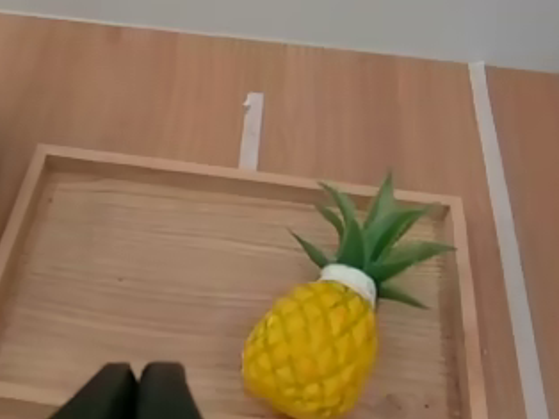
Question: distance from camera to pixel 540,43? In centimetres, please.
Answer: 52 cm

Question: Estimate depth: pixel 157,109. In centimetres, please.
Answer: 48 cm

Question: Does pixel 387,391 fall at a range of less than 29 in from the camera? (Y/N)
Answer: Y

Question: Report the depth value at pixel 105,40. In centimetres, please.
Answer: 51 cm

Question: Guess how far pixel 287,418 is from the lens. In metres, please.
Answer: 0.35 m

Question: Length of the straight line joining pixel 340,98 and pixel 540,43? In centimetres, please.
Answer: 15 cm

